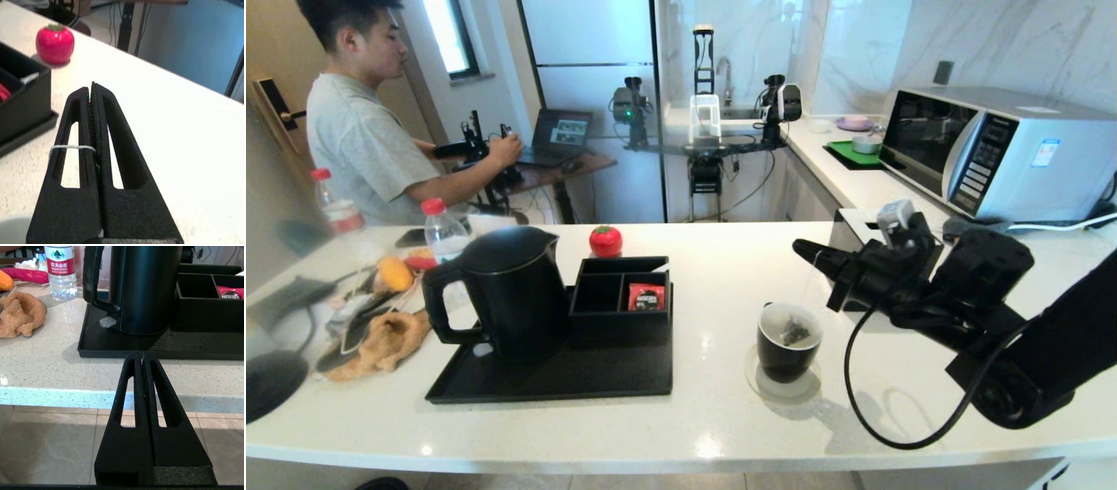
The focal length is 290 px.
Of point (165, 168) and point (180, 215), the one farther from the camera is point (165, 168).
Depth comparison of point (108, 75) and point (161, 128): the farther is point (108, 75).
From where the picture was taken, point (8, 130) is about 34.6 cm away.
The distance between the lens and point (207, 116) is 48.0 cm.
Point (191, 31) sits 160.2 cm from the camera.
